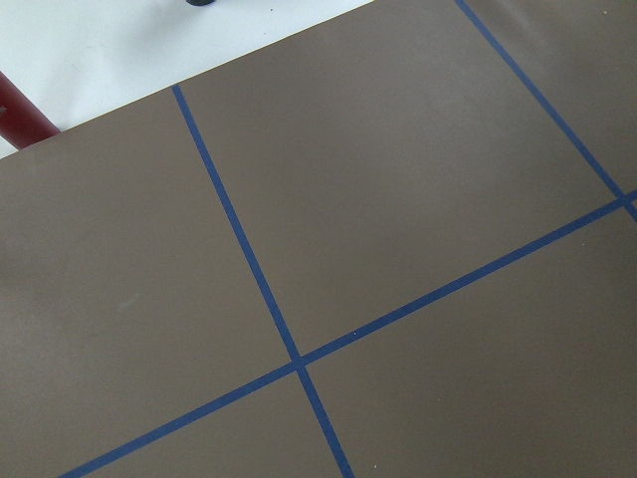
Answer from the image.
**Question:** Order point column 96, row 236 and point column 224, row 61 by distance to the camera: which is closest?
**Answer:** Point column 96, row 236.

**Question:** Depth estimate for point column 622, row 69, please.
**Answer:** Around 57.3 cm.

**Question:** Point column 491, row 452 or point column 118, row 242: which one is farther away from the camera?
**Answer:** Point column 118, row 242.

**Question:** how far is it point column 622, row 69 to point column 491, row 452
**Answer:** Around 48.7 cm.

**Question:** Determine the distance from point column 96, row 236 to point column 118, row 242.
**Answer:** Around 3.0 cm.

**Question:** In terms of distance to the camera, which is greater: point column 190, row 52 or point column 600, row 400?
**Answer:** Point column 190, row 52.

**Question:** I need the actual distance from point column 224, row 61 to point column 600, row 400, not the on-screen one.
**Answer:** Around 61.9 cm.

